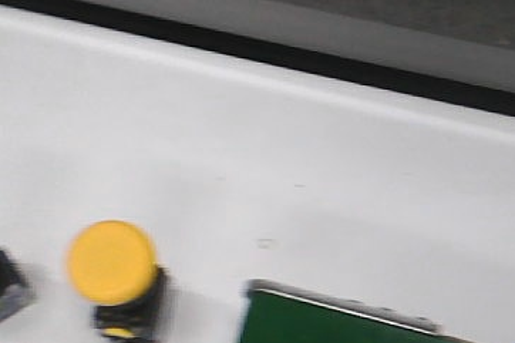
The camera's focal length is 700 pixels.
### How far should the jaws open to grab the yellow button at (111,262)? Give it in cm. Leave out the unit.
3.6

